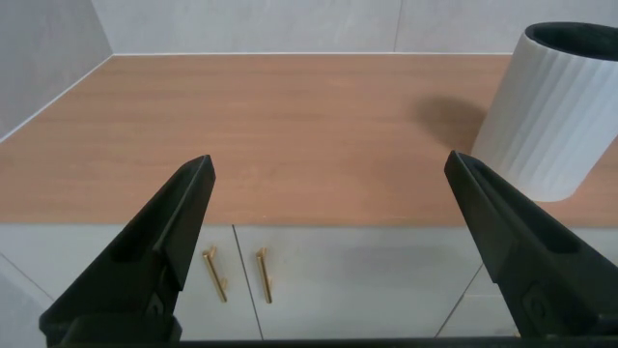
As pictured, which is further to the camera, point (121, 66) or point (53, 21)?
point (121, 66)

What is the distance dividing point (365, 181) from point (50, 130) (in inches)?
22.67

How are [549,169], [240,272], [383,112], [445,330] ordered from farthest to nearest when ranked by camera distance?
[445,330]
[383,112]
[240,272]
[549,169]

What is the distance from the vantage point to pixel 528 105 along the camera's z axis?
0.380m

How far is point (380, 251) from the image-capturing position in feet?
1.551

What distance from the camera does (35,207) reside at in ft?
1.400

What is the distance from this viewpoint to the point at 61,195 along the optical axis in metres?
0.443

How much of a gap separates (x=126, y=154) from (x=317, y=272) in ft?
1.221

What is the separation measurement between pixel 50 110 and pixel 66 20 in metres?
0.228

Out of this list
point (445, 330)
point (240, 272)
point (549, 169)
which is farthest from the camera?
point (445, 330)

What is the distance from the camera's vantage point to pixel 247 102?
643 millimetres

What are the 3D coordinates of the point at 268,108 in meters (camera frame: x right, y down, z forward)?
(-0.081, -0.138, 0.626)

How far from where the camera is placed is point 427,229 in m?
0.426

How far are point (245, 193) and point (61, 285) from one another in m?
0.394

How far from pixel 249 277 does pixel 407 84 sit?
539 millimetres

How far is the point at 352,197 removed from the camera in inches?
17.30

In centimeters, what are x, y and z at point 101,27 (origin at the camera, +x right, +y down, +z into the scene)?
(-54.0, -39.0, 79.9)

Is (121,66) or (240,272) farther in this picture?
(121,66)

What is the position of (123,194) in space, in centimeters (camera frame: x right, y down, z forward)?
(-26.7, 2.5, 44.3)

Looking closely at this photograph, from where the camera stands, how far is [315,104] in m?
0.638

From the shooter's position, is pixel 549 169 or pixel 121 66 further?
pixel 121 66

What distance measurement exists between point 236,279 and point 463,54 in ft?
2.736

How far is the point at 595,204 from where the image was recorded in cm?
43.6
